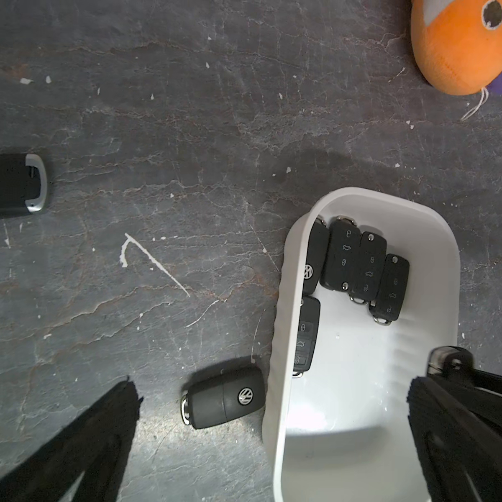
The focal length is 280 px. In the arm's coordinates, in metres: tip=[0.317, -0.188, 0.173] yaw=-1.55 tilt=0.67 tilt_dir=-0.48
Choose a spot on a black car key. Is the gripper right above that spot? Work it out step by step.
Black car key: pixel (230, 394)
Going straight down, the gripper lands at: (207, 322)
Error right in the picture ~ 0.018 m
Error up in the picture ~ -0.052 m
Picture right, in the arm's axes = (cos(yaw), sin(yaw)) = (cos(-1.55), sin(-1.55)) = (0.021, -1.000)
Picture up, in the arm's axes = (-sin(yaw), cos(yaw)) = (1.000, 0.021)
Move = error right * picture right + error up * picture up = 0.018 * (0.021, -1.000) + (-0.052) * (1.000, 0.021) = (-0.052, -0.019) m
New position = tip + move = (0.317, -0.188) + (-0.052, -0.019) = (0.265, -0.207) m
Distance to move = sqrt((-0.052)**2 + (-0.019)**2) = 0.055 m
Lined up (within 0.02 m)? 0.055 >= 0.02, so no
